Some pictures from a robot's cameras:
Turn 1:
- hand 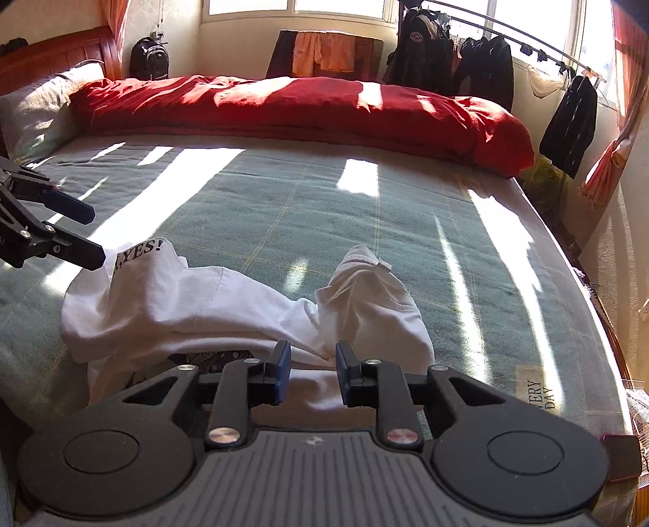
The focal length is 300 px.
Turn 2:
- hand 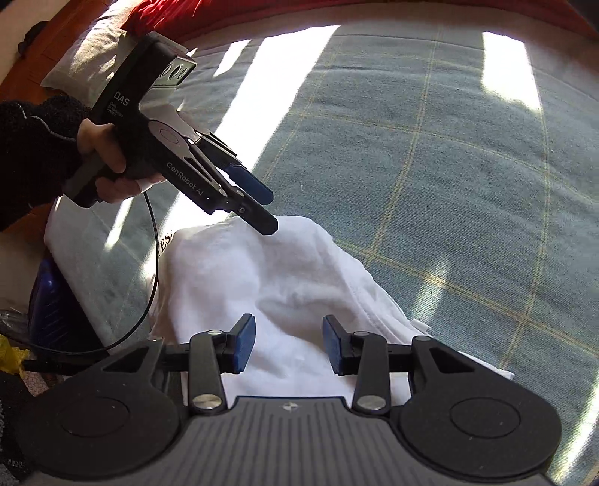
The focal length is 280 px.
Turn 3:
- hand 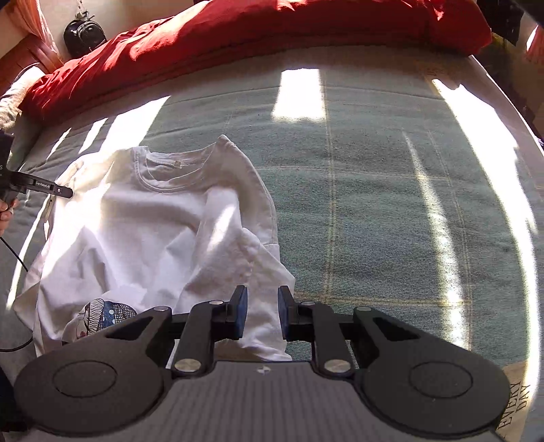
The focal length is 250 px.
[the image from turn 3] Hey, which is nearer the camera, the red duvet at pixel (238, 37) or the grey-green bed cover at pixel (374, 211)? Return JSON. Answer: {"answer": "grey-green bed cover"}
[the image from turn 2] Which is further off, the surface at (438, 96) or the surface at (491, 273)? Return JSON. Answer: {"answer": "surface at (438, 96)"}
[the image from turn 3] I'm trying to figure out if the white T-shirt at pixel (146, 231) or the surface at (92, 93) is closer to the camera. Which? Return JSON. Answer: {"answer": "white T-shirt at pixel (146, 231)"}
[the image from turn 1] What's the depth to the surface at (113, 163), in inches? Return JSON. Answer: {"answer_in": 26.1}
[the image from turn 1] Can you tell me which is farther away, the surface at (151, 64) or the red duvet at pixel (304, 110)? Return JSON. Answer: {"answer": "surface at (151, 64)"}
